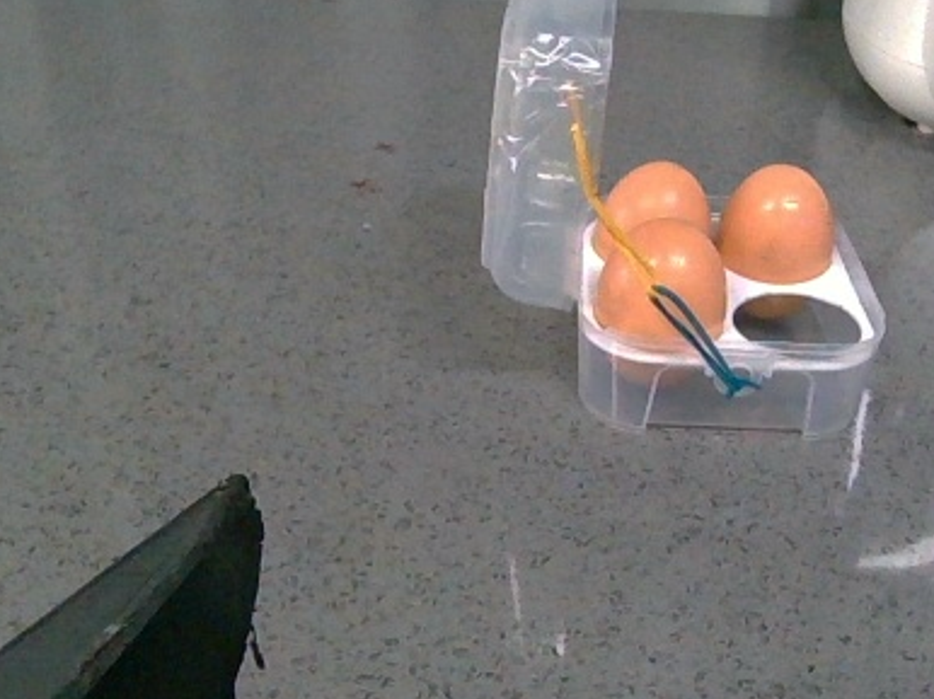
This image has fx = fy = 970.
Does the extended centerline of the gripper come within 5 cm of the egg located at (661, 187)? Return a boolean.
False
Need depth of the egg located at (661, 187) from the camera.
34.1 cm
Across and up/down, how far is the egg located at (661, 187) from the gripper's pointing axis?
2.5 cm to the right, then 6.4 cm down
